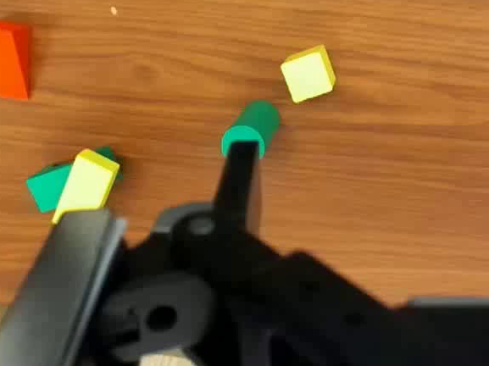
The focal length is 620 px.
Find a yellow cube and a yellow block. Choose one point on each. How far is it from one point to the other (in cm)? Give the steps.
Yellow cube: at (308, 74), depth: about 42.7 cm
Yellow block: at (90, 181), depth: about 45.9 cm
Offset in the image plane: about 18.0 cm
Depth offset = 45.9 - 42.7 = 3.2 cm
Distance = sqrt(offset in the image plane^2 + depth offset^2) = sqrt(18.0^2 + 3.2^2) = 18.3 cm
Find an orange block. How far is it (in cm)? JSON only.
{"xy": [4, 62], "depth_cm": 46.5}
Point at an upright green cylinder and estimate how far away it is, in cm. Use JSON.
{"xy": [257, 120], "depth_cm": 42.6}
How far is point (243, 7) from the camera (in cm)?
45.0
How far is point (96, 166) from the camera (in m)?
0.454
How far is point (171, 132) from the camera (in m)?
0.486
